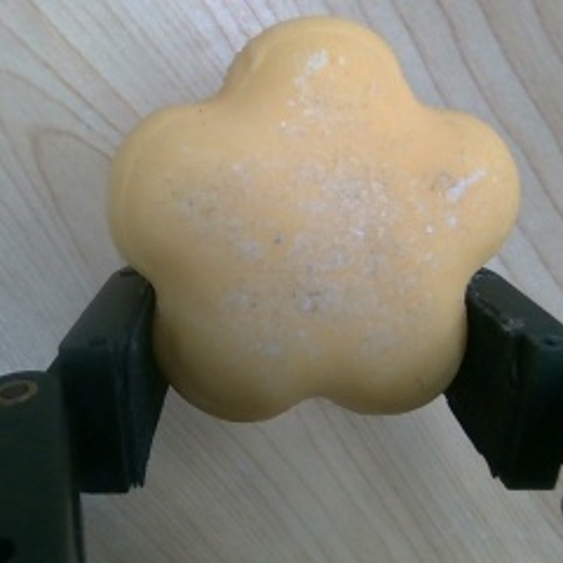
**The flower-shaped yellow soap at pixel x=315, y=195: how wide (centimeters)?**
About 5.8 centimeters, judging by the image.

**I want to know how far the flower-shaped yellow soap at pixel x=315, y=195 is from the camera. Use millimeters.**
It's roughly 69 millimeters from the lens.

